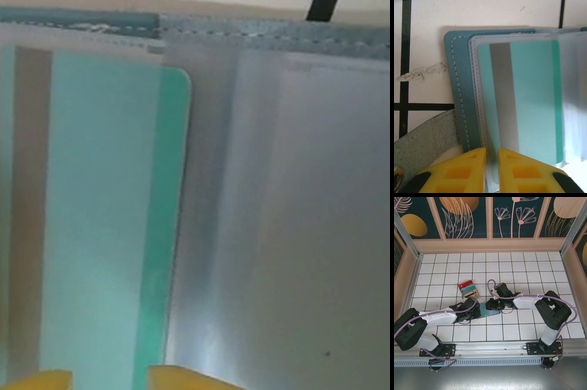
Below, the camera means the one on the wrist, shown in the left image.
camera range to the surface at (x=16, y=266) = 137 mm
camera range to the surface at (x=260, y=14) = 104 mm
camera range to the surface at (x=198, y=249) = 108 mm
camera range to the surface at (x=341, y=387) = 98 mm
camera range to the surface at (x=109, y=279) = 121 mm
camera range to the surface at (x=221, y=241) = 105 mm
